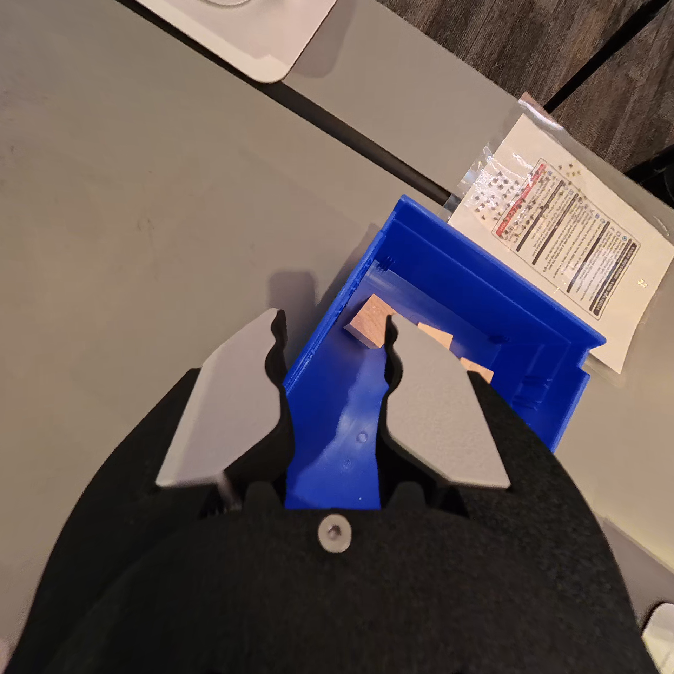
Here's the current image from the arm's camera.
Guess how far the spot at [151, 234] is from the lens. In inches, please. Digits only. 11.3
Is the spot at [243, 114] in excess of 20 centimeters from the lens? Yes.
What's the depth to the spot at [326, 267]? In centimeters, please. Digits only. 31.3
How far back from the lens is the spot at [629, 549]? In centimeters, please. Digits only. 37.6
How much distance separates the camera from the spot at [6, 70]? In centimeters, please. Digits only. 27.5
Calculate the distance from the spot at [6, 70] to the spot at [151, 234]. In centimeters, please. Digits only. 20.4
